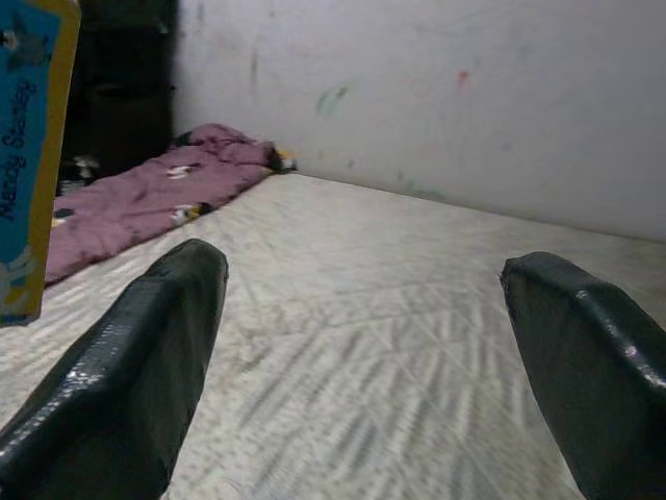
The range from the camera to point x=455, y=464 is 53.9 centimeters.
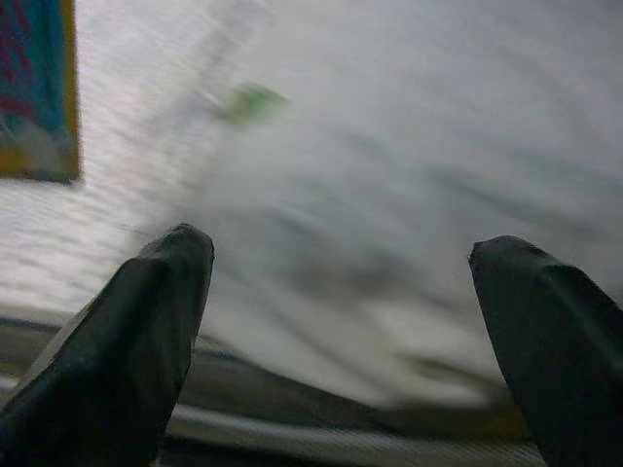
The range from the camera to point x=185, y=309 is 8.0 centimeters.
